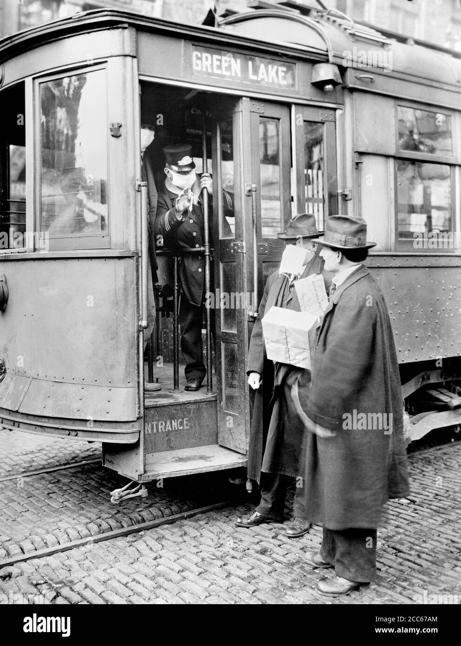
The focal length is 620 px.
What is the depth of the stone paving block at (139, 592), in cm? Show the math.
Edges: (129, 589), (152, 589)
True size ≈ 12.9 cm
Size in pixels = 152 − 129 = 23 px
Distance = focal length × true size / size in pixels = 620 × 12.9 / 23 = 347.7 cm
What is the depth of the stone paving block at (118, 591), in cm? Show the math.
Edges: (107, 582), (129, 601)
True size ≈ 16.5 cm
Size in pixels = √((129 − 107)² + (601 − 582)²) = 29 px
Distance = focal length × true size / size in pixels = 620 × 16.5 / 29 = 352.8 cm
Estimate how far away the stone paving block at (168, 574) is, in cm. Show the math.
Edges: (156, 571), (182, 576)
True size ≈ 15.8 cm
Size in pixels = √((182 − 156)² + (576 − 571)²) = 26 px
Distance = focal length × true size / size in pixels = 620 × 15.8 / 26 = 376.8 cm
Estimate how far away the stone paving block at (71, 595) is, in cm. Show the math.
Edges: (60, 587), (78, 603)
True size ≈ 13.2 cm
Size in pixels = √((78 − 60)² + (603 − 587)²) = 24 px
Distance = focal length × true size / size in pixels = 620 × 13.2 / 24 = 341.0 cm
